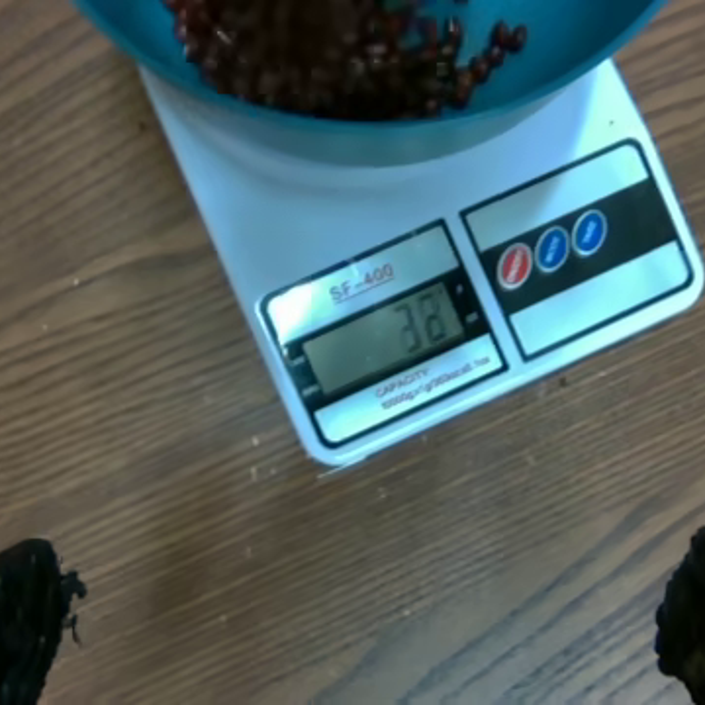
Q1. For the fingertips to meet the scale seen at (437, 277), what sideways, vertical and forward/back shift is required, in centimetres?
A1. Right by 2.1 centimeters, up by 0.1 centimeters and forward by 13.2 centimeters.

